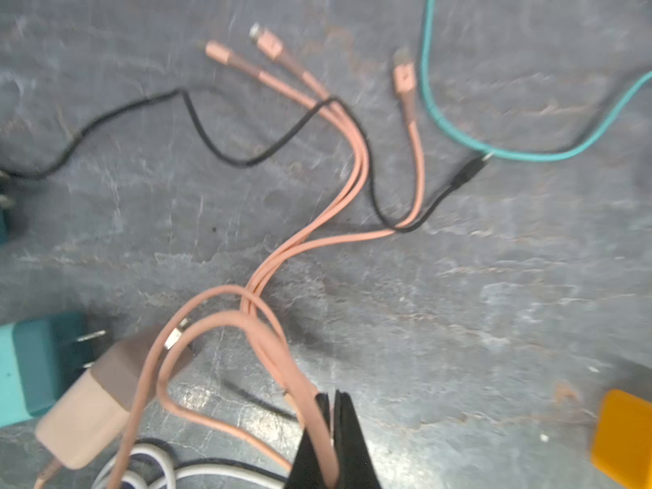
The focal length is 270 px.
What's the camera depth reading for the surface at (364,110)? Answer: The camera's distance to the surface at (364,110) comes out to 6.7 inches.
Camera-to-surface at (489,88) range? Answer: In camera coordinates, the surface at (489,88) has a depth of 7.0 inches.
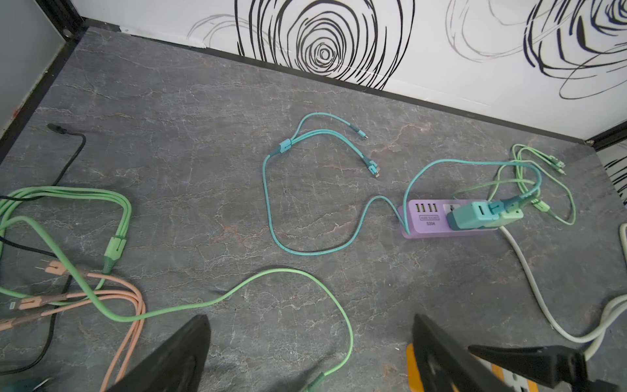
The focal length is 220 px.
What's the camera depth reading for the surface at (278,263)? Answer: The camera's distance to the surface at (278,263) comes out to 11.2 inches.
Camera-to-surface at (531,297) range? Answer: In camera coordinates, the surface at (531,297) has a depth of 13.9 inches.
